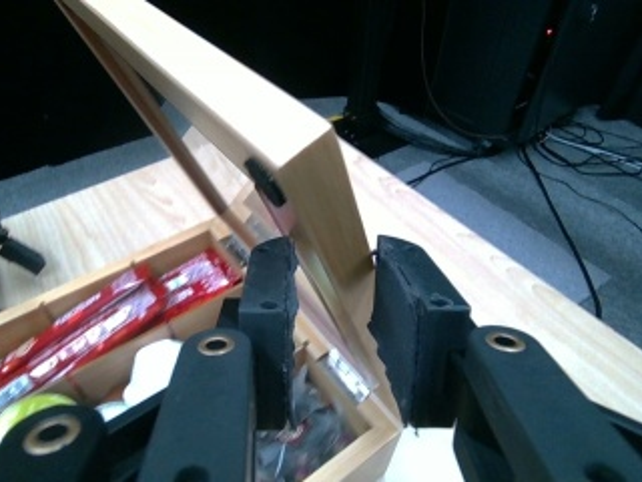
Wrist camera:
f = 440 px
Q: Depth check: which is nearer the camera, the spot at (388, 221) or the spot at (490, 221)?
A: It looks like the spot at (388, 221) is nearer.
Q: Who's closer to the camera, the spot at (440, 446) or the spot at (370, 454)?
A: the spot at (370, 454)
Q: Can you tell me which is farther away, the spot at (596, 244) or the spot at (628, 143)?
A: Looks like the spot at (628, 143).
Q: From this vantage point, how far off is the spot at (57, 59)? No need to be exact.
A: 110 cm from the camera.
